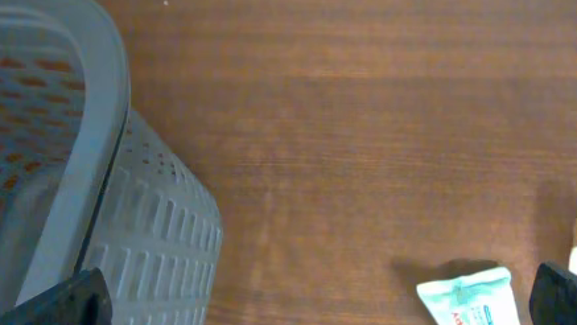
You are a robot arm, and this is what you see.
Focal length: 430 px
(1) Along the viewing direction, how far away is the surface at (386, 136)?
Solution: I'd estimate 0.450 metres.
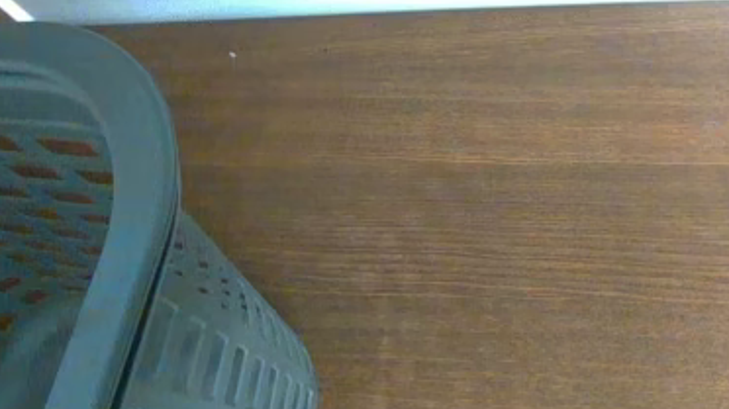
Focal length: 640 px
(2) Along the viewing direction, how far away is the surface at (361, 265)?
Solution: I'd estimate 0.479 metres.
